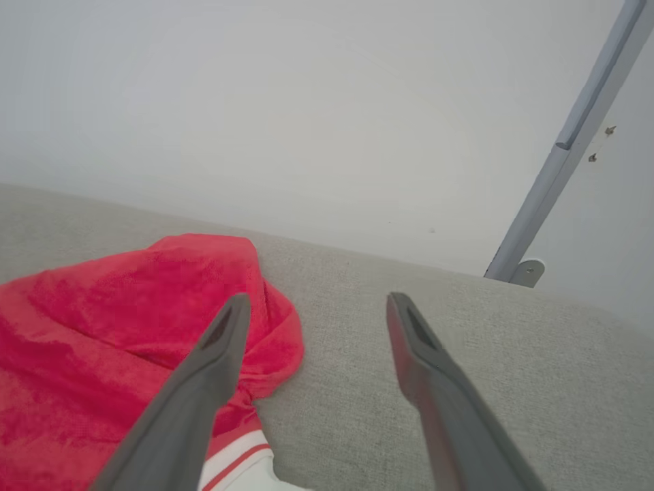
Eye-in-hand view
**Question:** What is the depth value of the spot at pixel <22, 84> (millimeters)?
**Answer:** 473 millimeters

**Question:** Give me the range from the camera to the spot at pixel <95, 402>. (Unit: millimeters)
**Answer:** 197 millimeters

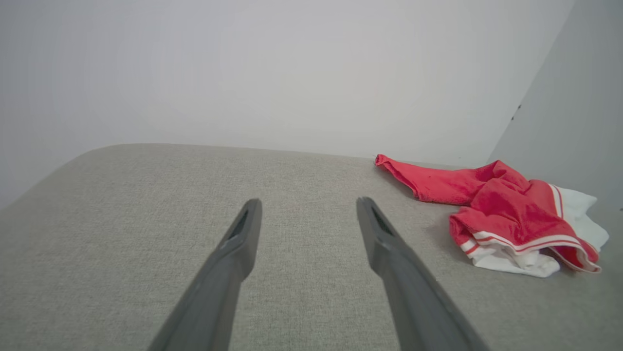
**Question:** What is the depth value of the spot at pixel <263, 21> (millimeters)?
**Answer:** 465 millimeters

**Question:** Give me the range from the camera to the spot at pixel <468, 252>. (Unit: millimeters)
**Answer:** 251 millimeters

